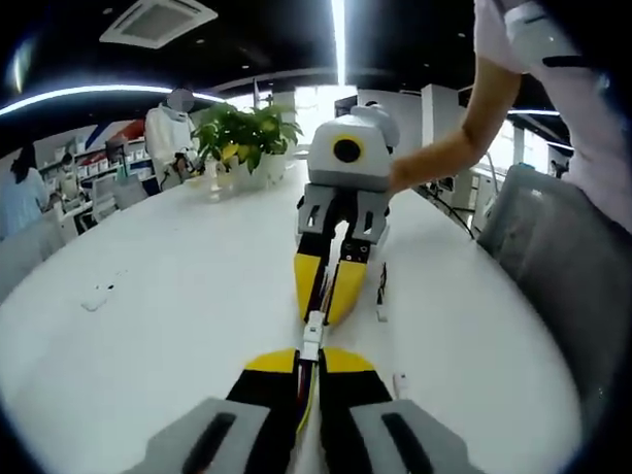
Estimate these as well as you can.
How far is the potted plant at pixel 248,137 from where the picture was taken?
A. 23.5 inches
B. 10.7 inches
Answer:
A
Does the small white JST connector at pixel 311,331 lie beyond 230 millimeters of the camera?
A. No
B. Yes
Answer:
A
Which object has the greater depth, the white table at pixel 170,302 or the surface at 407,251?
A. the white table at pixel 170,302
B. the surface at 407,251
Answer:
B
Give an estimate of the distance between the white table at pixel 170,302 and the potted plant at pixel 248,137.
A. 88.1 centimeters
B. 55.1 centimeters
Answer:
B
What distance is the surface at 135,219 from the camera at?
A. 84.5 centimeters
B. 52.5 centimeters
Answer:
B
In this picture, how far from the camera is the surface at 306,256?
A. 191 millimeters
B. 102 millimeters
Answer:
A
